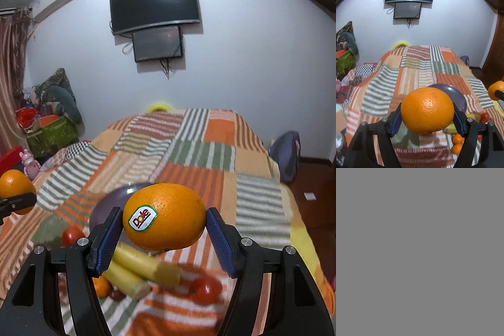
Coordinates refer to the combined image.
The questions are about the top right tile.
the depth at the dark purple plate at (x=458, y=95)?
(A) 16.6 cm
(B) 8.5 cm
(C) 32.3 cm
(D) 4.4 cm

(C)

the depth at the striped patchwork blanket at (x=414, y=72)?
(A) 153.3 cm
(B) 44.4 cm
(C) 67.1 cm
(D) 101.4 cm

(B)

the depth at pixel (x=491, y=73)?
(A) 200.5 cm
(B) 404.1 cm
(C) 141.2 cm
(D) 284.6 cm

(C)

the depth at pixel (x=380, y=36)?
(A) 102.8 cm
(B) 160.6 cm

(A)

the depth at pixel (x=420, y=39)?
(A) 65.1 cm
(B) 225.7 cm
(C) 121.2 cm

(C)

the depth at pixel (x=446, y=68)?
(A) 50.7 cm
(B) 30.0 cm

(A)

